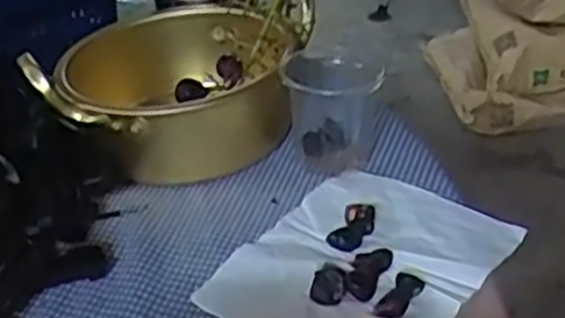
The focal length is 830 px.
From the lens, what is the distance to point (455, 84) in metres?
2.30

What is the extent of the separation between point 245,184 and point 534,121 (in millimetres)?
1708

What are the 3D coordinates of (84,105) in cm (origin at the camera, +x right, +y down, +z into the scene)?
(-13.5, -3.6, 57.4)

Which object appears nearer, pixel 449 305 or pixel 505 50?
pixel 449 305

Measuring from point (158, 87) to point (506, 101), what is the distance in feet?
5.28

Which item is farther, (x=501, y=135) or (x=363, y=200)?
(x=501, y=135)

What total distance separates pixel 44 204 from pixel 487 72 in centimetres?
188.7

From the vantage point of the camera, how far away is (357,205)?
536 millimetres

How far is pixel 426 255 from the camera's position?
1.626ft

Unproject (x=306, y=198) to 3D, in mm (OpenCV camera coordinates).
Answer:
(16, 27, 563)

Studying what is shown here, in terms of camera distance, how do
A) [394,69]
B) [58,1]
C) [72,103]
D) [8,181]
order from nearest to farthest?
[8,181] → [72,103] → [58,1] → [394,69]

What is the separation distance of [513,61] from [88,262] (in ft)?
6.04

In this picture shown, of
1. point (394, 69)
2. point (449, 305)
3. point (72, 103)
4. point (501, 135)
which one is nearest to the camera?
point (449, 305)

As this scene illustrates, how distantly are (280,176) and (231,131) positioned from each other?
0.05m

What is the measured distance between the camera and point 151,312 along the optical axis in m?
0.49

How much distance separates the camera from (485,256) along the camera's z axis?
1.616 ft

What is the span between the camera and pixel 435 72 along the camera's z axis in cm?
239.0

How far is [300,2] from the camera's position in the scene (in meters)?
0.63

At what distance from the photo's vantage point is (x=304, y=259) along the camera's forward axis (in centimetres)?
50.1

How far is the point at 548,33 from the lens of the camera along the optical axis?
2.16m

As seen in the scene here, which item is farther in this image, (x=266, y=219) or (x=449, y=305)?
(x=266, y=219)

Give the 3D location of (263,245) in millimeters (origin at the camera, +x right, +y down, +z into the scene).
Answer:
(-12, 54, 519)

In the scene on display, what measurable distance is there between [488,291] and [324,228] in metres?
0.11
